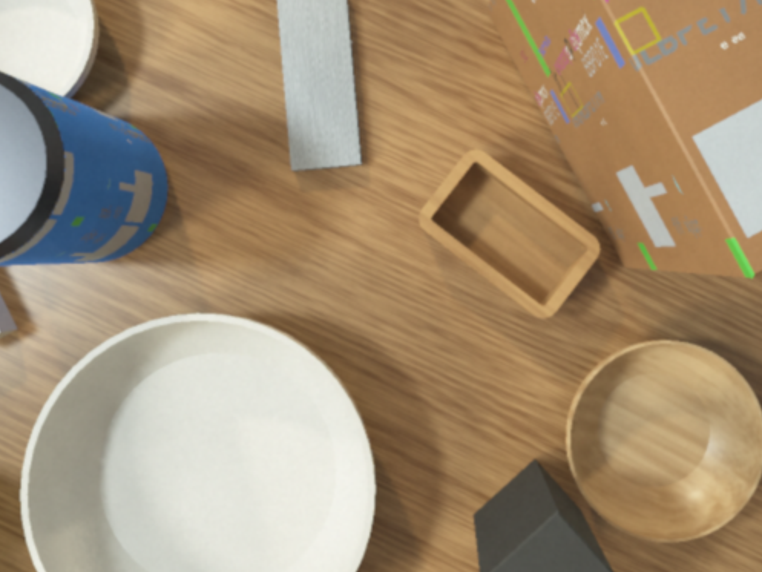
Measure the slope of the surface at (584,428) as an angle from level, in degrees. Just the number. 38
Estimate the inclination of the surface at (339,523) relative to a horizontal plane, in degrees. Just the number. 42
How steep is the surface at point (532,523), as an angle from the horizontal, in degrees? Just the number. 89
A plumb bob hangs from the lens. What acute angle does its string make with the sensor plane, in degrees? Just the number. 86
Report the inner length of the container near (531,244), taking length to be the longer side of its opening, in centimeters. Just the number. 6
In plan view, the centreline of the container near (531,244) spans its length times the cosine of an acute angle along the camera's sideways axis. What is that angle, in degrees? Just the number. 38
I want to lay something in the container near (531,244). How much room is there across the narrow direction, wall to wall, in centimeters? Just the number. 3
